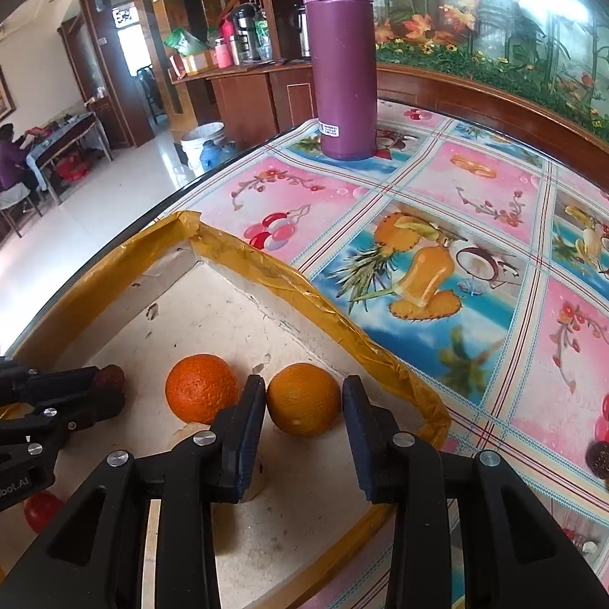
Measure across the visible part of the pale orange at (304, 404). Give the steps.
Actual size ~ 3.0 cm
Opposite edges: (304, 362), (304, 438)
Apparent size = 438 - 362 = 76 px
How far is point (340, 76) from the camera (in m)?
0.207
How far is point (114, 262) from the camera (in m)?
0.149
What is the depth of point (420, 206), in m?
0.216
